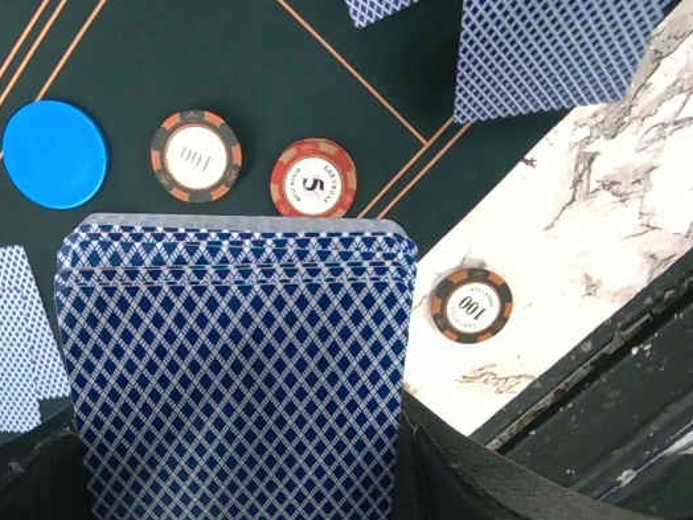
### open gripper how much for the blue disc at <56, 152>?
Just about 5.0 centimetres.

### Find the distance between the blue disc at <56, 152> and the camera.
Its depth is about 27.0 centimetres.

